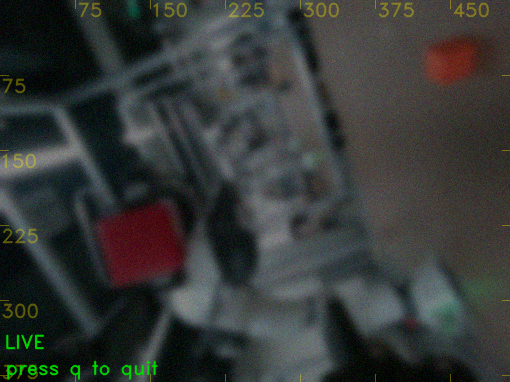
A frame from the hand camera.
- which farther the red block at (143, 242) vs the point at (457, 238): the point at (457, 238)
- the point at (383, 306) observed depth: 876 mm
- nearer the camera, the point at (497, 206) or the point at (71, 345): the point at (71, 345)
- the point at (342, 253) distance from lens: 1635 mm
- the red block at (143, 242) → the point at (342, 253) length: 1490 mm
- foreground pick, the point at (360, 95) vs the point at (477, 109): the point at (477, 109)
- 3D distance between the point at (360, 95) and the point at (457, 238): 546 mm
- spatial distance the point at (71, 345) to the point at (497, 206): 665 mm
